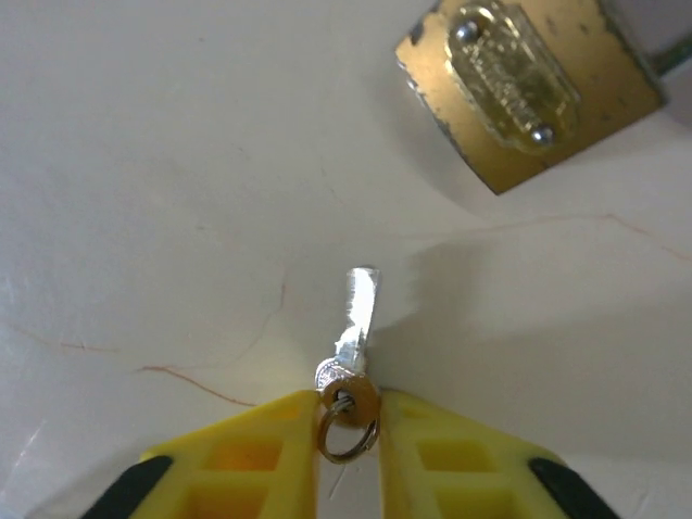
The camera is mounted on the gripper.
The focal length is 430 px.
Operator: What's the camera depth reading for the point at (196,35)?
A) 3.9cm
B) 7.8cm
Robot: B) 7.8cm
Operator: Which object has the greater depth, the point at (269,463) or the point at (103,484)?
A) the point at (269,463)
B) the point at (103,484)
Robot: B) the point at (103,484)
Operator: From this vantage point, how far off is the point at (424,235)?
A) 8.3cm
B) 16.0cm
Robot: A) 8.3cm
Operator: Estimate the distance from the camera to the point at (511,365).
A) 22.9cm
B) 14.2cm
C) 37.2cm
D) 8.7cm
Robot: D) 8.7cm
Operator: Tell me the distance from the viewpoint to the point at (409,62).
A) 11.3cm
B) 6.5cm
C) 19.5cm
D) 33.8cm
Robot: B) 6.5cm
